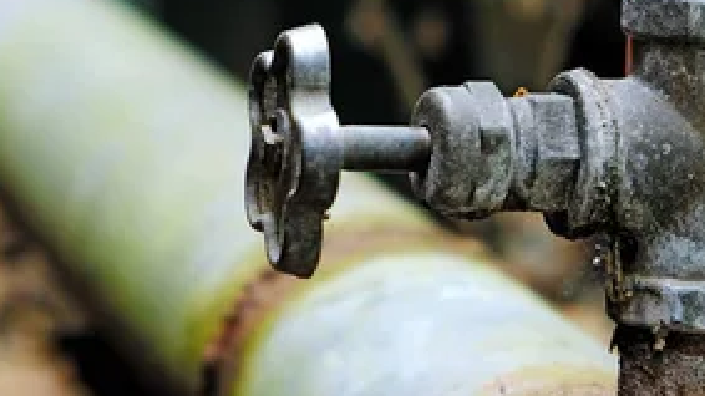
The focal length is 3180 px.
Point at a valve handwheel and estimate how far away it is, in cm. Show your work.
Location: (292, 148)
Endpoints: (290, 272), (295, 31)
Apparent size = √((295 - 290)² + (272 - 31)²) = 241 px
Actual size ≈ 5.5 cm
Distance from the camera = focal length × actual size / apparent size = 3180 × 5.5 / 241 = 72.6 cm
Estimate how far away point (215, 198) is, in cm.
104.7
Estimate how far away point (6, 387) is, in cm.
126.4
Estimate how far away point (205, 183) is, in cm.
106.4
